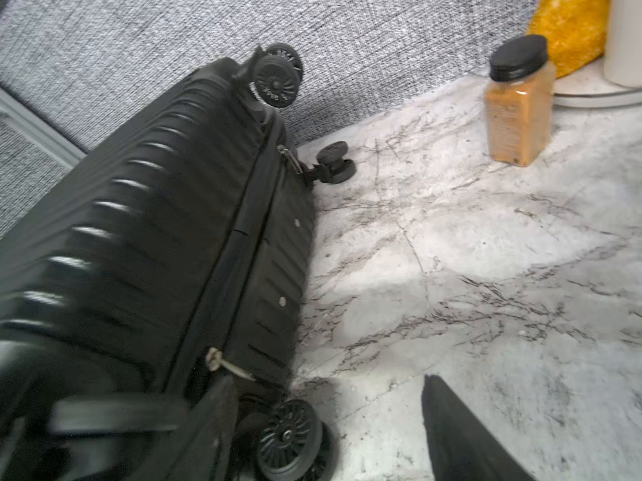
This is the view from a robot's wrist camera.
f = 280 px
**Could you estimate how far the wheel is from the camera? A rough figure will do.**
21 centimeters

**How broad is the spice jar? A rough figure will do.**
6 centimeters

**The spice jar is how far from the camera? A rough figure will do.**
25 centimeters

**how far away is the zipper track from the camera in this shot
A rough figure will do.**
24 centimeters

